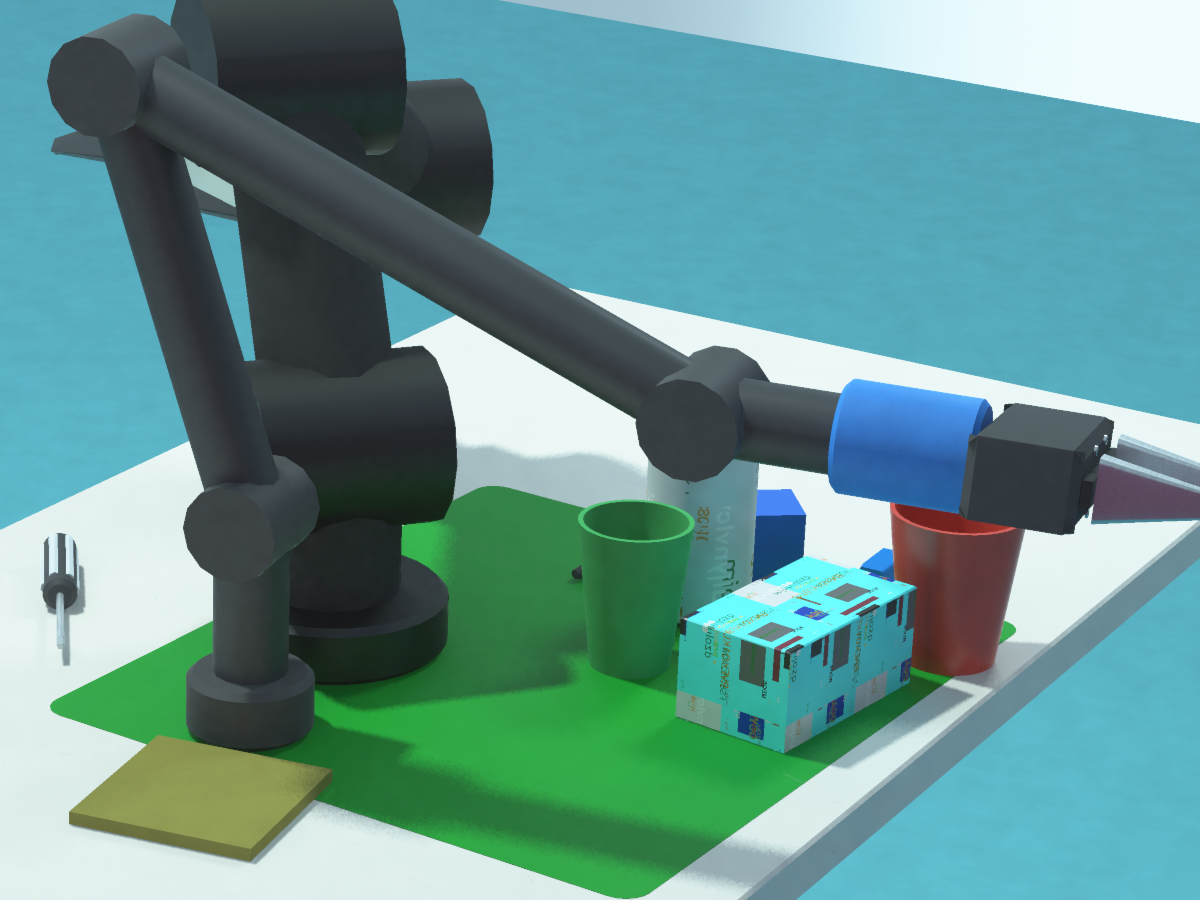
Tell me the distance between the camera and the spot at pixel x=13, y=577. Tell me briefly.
It's 7.1 feet away.
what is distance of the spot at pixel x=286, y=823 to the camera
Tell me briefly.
I'd estimate 6.1 feet.
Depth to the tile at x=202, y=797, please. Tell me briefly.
Roughly 6.2 feet from the viewpoint.
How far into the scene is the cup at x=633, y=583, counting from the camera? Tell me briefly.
Estimated at 6.7 feet.
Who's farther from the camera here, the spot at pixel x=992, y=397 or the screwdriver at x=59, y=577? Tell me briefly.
The spot at pixel x=992, y=397, it's more distant.
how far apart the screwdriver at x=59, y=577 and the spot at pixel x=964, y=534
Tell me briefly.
Roughly 1.7 feet.
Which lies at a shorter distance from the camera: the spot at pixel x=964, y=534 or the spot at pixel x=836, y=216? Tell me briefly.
The spot at pixel x=964, y=534 is closest.
